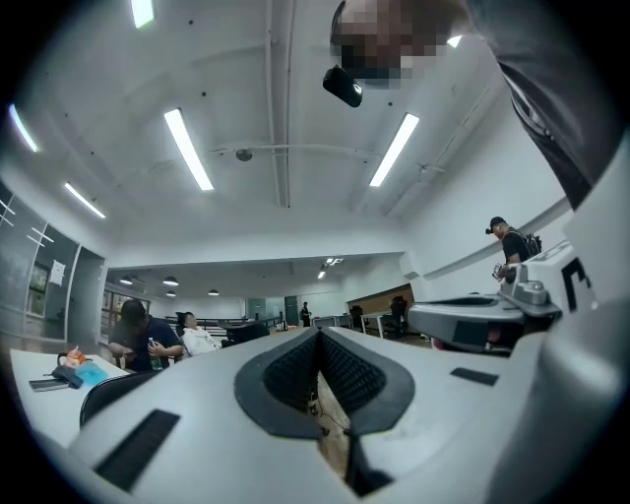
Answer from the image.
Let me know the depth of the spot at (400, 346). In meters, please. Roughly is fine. The spot at (400, 346) sits about 0.07 meters away.
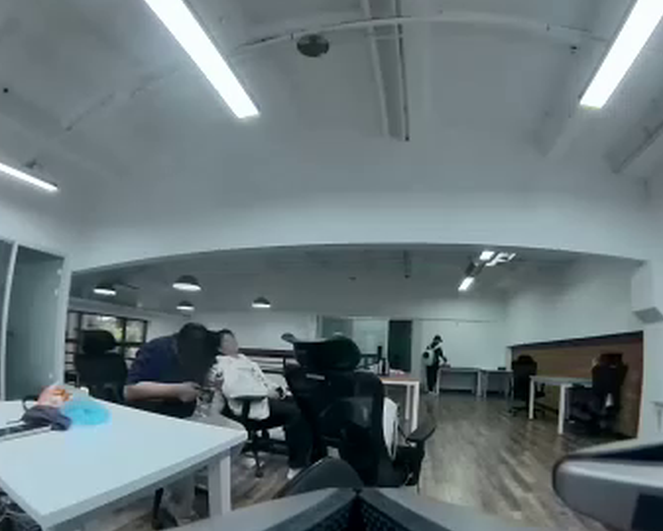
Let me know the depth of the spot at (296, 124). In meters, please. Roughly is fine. The spot at (296, 124) sits about 3.66 meters away.
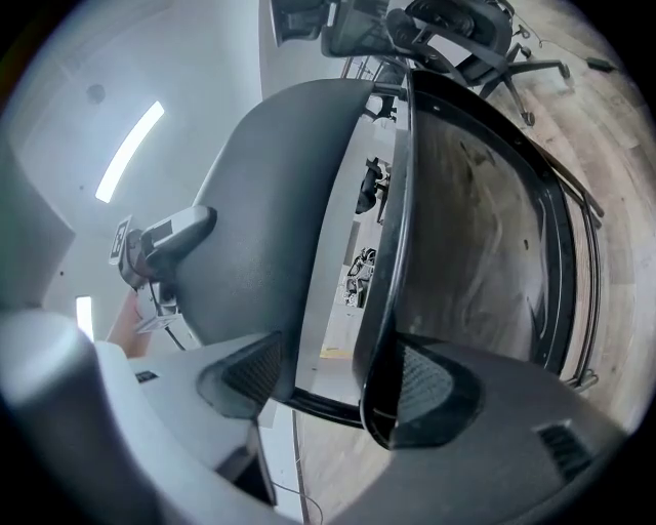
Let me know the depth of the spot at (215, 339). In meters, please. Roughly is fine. The spot at (215, 339) sits about 0.14 meters away.
